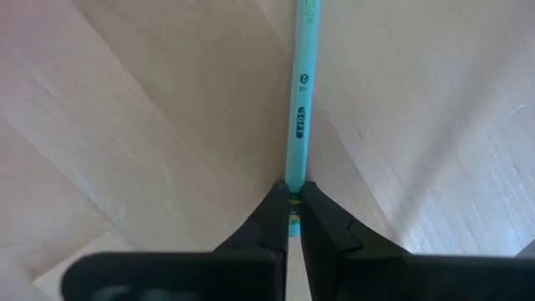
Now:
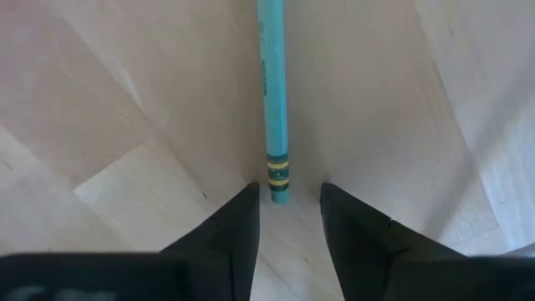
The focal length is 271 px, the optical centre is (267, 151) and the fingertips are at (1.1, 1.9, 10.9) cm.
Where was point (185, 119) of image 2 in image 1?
[140, 211]
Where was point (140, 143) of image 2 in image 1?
[99, 236]
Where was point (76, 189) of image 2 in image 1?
[35, 280]
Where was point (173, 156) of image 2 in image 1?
[131, 244]
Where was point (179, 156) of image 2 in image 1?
[137, 243]
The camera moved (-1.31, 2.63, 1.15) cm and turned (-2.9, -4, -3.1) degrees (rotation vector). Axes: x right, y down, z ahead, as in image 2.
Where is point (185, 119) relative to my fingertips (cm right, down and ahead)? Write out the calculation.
Same point in image 1: (140, 211)
Lens distortion: small
Without the rotation = (140, 211) rotated by (2.9, 4, 3.1) degrees = (161, 189)
Parallax in y = 189 - 119 = 70 px
Pixels from centre = 189 - 151 = 38 px
Depth = (focal length * move down - pixels from centre * move ahead) / parallax = (271 * 2.63 - 38 * 1.15) / 70 = (712.73 - 43.7) / 70 = 669.03 / 70 = 9.6 cm
Right of the camera = (x - centre x) * depth / focal length = (185 - 267) * 9.6 / 271 = -2.9 cm
Down from the camera = (y - centre y) * depth / focal length = (119 - 151) * 9.6 / 271 = -1.1 cm
Offset = (right, down, depth) - fingertips = (-2.9, -1.1, 9.6) - (1.1, 1.9, 10.9) = (-4.0, -3.0, -1.3) cm
Would the fingertips close on that exact spot? no
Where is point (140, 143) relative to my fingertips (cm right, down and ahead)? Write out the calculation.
Same point in image 1: (99, 236)
Lens distortion: small
Without the rotation = (99, 236) rotated by (2.9, 4, 3.1) degrees = (122, 210)
Parallax in y = 210 - 143 = 67 px
Pixels from centre = 210 - 151 = 59 px
Depth = (focal length * move down - pixels from centre * move ahead) / parallax = (271 * 2.63 - 59 * 1.15) / 67 = (712.73 - 67.85) / 67 = 644.88 / 67 = 9.6 cm
Right of the camera = (x - centre x) * depth / focal length = (140 - 267) * 9.6 / 271 = -4.5 cm
Down from the camera = (y - centre y) * depth / focal length = (143 - 151) * 9.6 / 271 = -0.3 cm
Offset = (right, down, depth) - fingertips = (-4.5, -0.3, 9.6) - (1.1, 1.9, 10.9) = (-5.6, -2.2, -1.3) cm
Would the fingertips close on that exact spot? no
